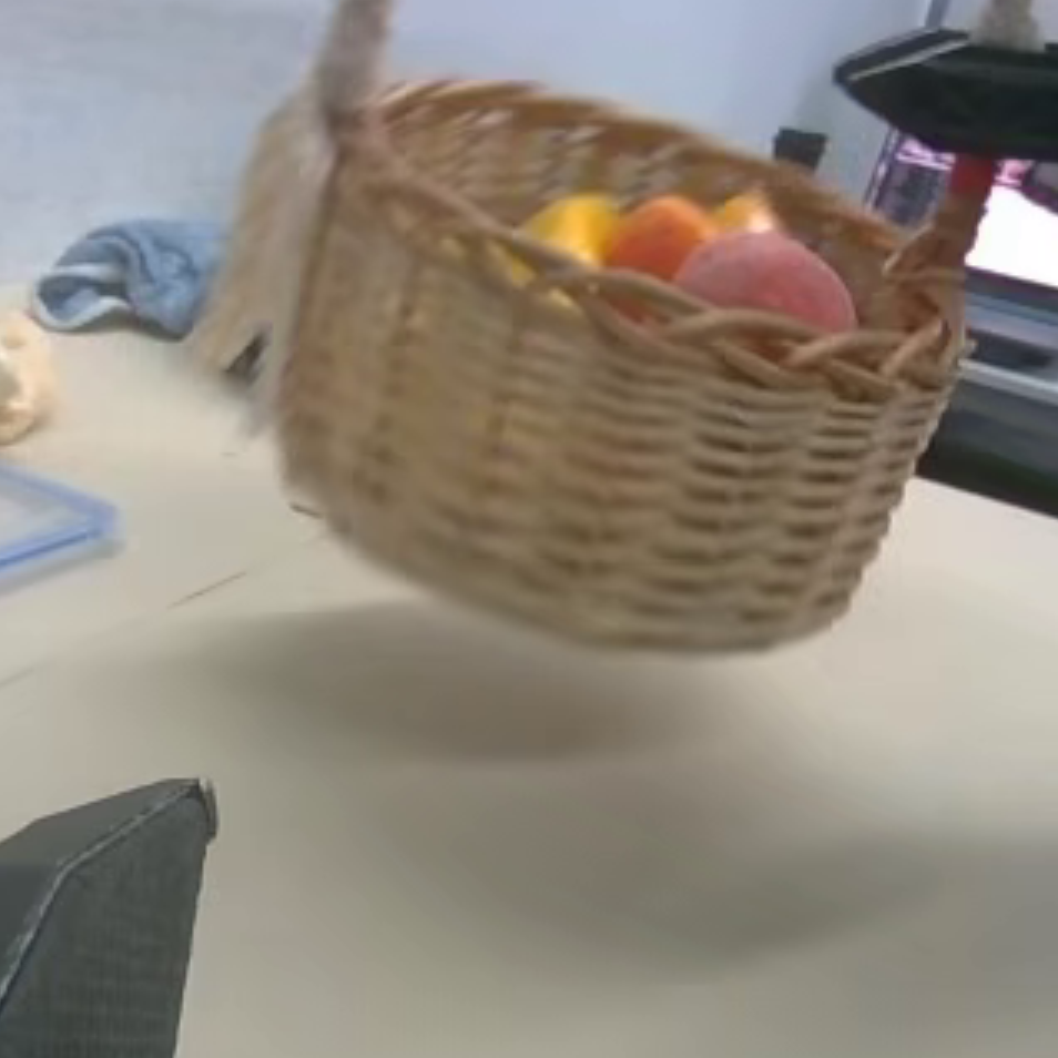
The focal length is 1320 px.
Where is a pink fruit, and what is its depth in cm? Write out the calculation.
Position in the image: (773, 281)
Edge pixels: (697, 253), (851, 296)
Size in the image = sqrt((851 - 697)**2 + (296 - 253)**2) = 160 px
Physical size ~ 4.6 cm
Distance = focal length * physical size / size in the image = 1320 * 4.6 / 160 = 37.9 cm
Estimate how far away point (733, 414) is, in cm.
31.2
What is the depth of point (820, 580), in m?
0.359
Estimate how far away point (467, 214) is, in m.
0.304
